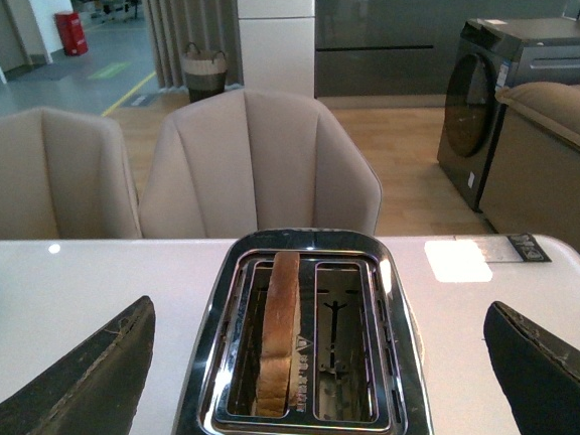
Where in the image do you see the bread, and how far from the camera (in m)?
(279,329), 0.242 m

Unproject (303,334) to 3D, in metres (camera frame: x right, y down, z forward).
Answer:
(0.009, 0.082, 0.280)

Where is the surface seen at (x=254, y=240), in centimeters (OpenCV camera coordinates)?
(-3.4, 2.1, 37.8)

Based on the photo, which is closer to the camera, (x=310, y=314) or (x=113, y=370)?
(x=113, y=370)

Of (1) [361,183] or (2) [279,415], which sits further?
(1) [361,183]

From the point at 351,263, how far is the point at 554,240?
53.2cm

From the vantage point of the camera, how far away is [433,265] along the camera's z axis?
2.111 feet

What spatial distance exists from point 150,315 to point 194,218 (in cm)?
76.6

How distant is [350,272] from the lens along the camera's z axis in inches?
13.71

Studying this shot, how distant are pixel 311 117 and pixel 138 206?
39.9cm

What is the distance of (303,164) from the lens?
88.0 cm

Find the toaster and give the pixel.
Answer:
[306, 420]

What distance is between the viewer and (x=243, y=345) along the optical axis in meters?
0.29

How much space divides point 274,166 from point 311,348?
2.127 ft

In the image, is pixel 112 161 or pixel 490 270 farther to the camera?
pixel 112 161

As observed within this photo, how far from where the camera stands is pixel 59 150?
81.1 centimetres

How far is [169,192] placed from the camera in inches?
30.97

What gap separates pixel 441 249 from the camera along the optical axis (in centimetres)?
67.7

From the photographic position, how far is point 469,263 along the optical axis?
0.65 m
